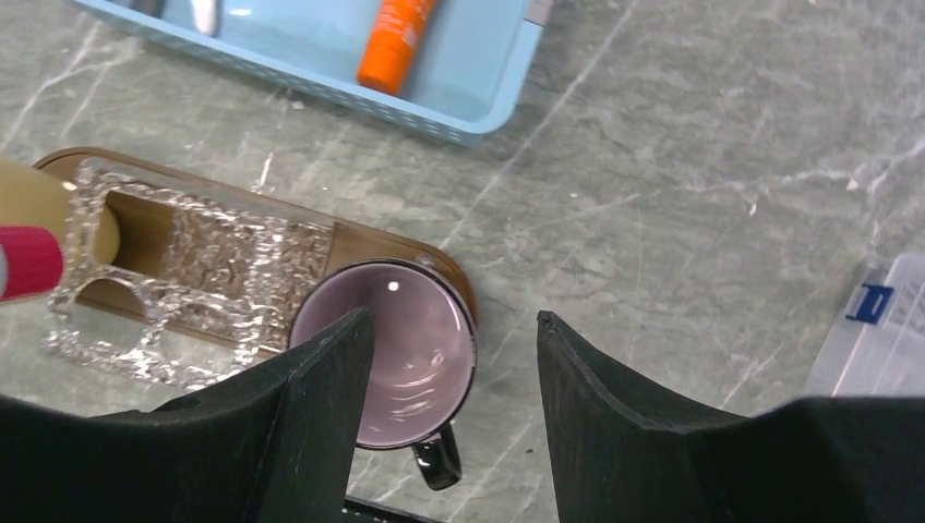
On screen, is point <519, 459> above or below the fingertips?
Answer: Below
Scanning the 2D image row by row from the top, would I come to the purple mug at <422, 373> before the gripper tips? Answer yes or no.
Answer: No
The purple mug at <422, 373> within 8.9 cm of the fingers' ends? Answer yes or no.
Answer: No
